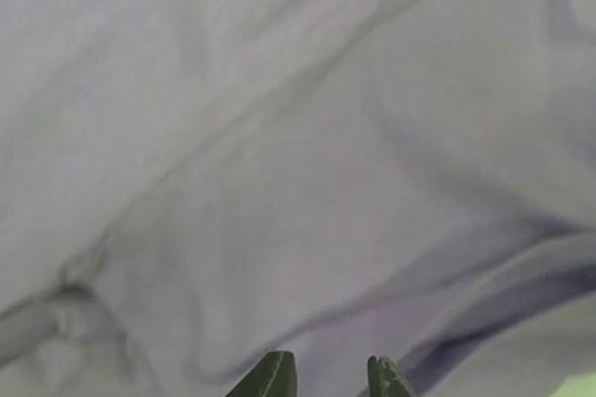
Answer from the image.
- the lavender cloth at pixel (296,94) z-depth: 23 cm
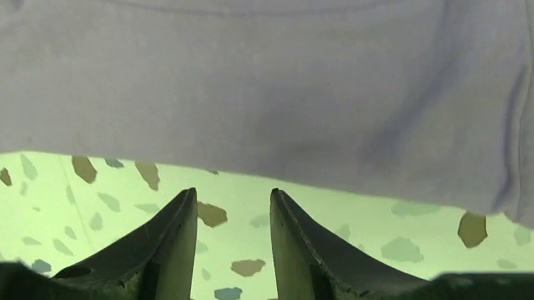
- the cloth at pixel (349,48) z-depth: 16 cm
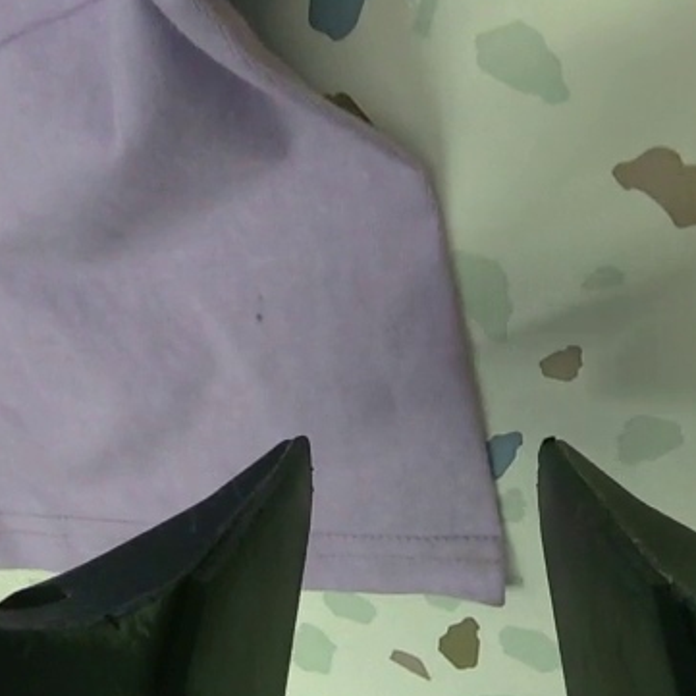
- the lavender cloth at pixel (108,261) z-depth: 19 cm
